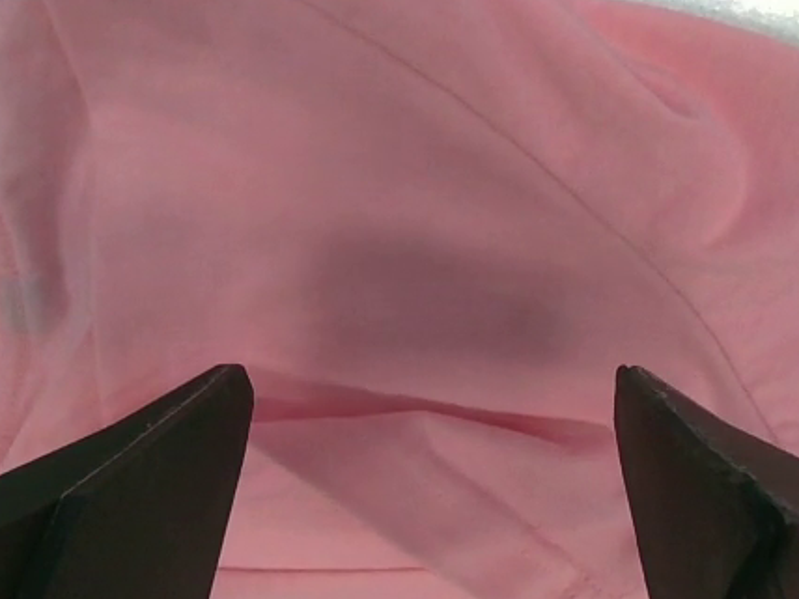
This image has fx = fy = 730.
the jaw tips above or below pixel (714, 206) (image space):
Below
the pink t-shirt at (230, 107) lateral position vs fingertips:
Left 47 mm
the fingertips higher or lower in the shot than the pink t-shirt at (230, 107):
Lower
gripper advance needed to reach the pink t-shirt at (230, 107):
60 mm
